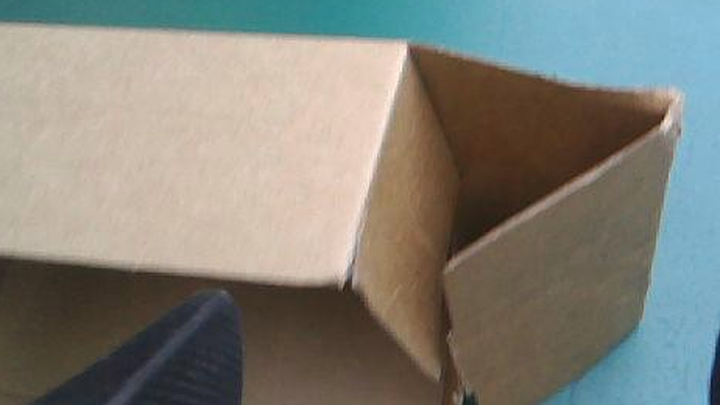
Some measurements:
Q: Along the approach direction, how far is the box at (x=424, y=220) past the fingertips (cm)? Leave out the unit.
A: 19.8
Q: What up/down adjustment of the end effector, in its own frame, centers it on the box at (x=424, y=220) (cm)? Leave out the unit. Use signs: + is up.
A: -7.5
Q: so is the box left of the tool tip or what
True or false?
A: True
